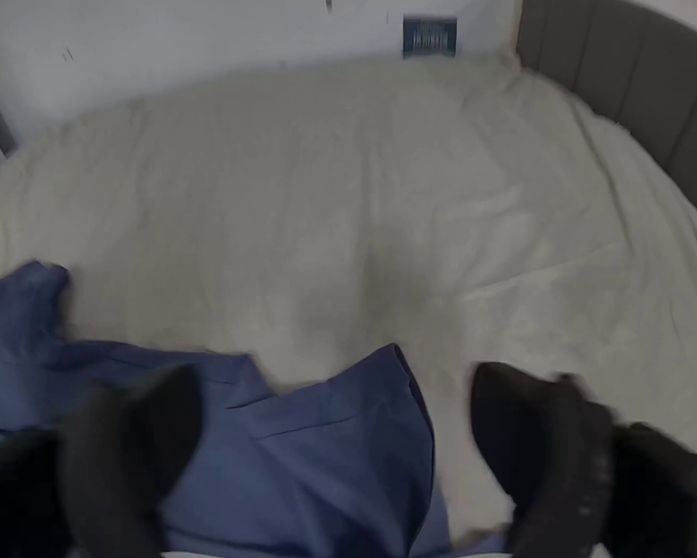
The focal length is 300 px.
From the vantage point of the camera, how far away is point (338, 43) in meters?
0.710

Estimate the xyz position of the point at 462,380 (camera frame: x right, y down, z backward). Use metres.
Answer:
(0.092, 0.084, -0.227)

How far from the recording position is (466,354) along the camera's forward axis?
23.7 cm

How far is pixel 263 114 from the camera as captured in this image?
0.493m

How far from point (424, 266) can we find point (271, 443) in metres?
0.206

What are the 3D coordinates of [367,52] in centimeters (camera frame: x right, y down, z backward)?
(6.2, -68.4, -73.7)

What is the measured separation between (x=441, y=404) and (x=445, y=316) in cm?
7.7

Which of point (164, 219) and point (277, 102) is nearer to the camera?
point (164, 219)

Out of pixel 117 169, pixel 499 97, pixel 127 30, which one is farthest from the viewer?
pixel 127 30

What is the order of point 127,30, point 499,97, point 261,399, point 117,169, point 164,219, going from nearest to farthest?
point 261,399, point 164,219, point 117,169, point 499,97, point 127,30

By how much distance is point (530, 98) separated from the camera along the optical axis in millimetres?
476

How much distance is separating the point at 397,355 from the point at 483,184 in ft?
0.805

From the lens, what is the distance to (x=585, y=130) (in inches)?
15.20

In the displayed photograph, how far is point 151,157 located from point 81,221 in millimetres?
177

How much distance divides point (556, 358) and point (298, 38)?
0.967 m

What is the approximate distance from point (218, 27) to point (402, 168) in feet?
2.592

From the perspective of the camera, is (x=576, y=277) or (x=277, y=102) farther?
(x=277, y=102)

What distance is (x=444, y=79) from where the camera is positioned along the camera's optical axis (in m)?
0.549

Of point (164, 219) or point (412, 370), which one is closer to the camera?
point (412, 370)

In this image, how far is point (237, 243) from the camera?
0.315 metres

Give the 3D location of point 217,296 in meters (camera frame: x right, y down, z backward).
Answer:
(-0.129, 0.020, -0.280)

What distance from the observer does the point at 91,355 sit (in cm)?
23.5

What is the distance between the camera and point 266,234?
1.049ft
